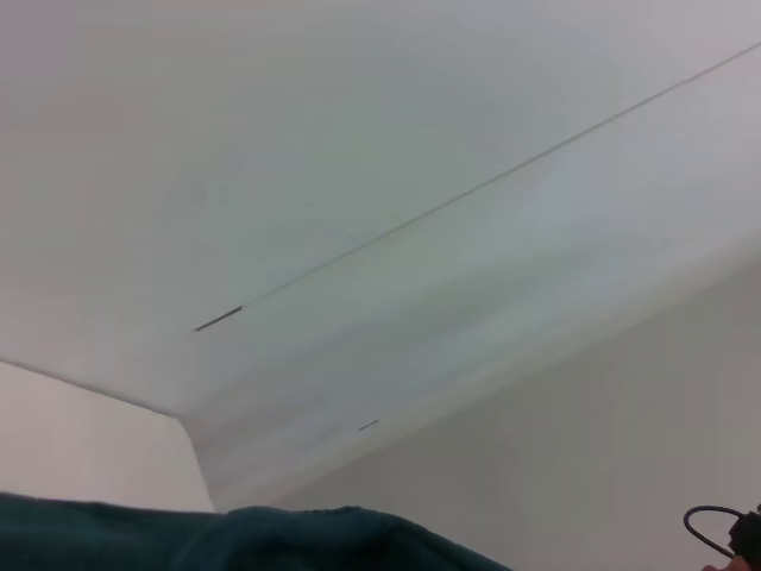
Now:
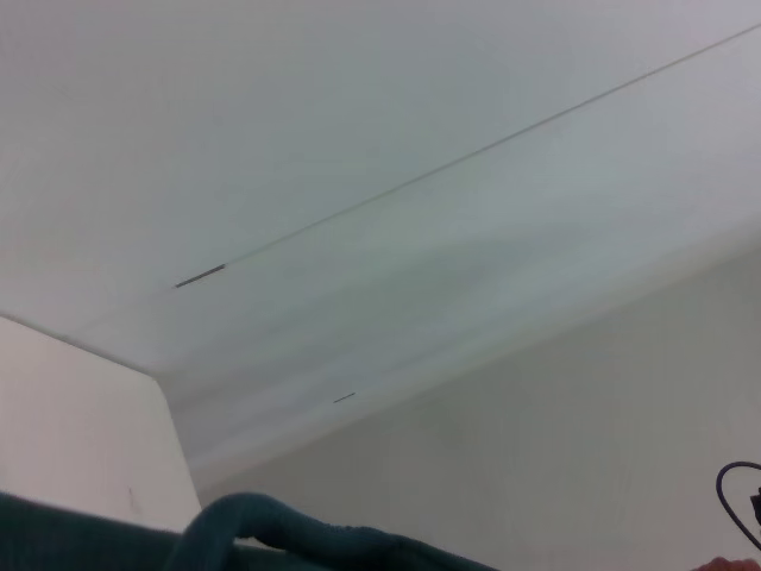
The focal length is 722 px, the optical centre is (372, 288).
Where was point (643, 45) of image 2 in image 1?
[636, 76]
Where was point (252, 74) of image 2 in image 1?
[256, 132]
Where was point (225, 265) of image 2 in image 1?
[242, 307]
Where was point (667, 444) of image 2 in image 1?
[694, 457]
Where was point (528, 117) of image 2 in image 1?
[527, 150]
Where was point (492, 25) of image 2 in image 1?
[485, 70]
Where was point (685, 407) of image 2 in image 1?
[710, 419]
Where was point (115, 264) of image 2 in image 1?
[134, 315]
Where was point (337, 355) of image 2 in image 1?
[355, 385]
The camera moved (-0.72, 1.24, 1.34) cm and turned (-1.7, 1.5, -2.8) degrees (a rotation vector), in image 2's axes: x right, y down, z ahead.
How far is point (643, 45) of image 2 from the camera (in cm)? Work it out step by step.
Match in image 1: (636, 76)
Lens distortion: small
Corrected for the turn = (636, 76) rotated by (1.7, -1.5, 2.8) degrees = (628, 67)
Disparity in y = 67 − 45 = 22 px
Pixels from centre = 67 − 288 = -221 px
Depth = (focal length × move down − pixels from centre × move ahead) ÷ disparity = (722 × 1.24 − (-221) × 1.34) ÷ 22 = (895.28 − (-296.14)) ÷ 22 = 1191.42 ÷ 22 = 54.2 cm
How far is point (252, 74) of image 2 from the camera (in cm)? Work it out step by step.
Match in image 1: (256, 132)
Lens distortion: small
Corrected for the turn = (256, 132) rotated by (1.7, -1.5, 2.8) degrees = (244, 103)
Disparity in y = 103 − 74 = 29 px
Pixels from centre = 103 − 288 = -185 px
Depth = (focal length × move down − pixels from centre × move ahead) ÷ disparity = (722 × 1.24 − (-185) × 1.34) ÷ 29 = (895.28 − (-247.9)) ÷ 29 = 1143.18 ÷ 29 = 39.4 cm
